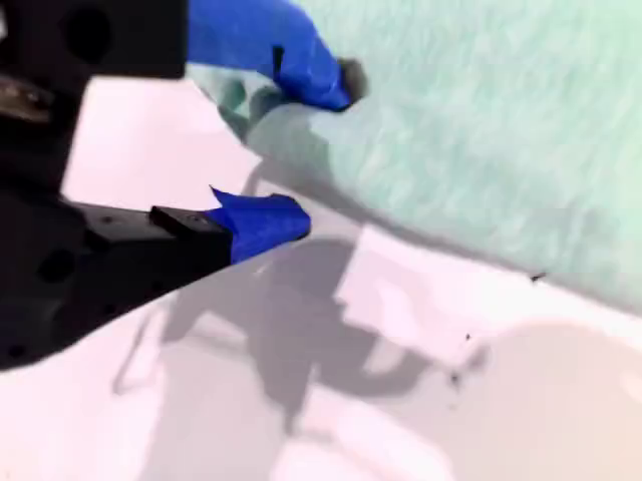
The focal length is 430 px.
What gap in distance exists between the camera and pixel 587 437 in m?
0.07

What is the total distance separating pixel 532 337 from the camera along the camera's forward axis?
82 mm

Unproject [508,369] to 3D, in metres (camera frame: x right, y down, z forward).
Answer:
(0.031, 0.029, 0.083)

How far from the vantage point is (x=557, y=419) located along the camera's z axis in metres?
0.08

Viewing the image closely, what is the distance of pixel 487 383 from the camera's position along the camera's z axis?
3.33 inches

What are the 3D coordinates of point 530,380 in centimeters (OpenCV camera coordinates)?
(3.4, 3.0, 8.1)

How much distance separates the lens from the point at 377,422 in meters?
0.10

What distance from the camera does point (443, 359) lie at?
90 millimetres

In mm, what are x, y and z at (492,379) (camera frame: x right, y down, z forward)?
(29, 31, 84)

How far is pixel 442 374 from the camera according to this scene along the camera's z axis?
8.9cm

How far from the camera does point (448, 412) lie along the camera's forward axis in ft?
0.29

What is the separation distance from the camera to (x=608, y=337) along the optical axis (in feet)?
0.25
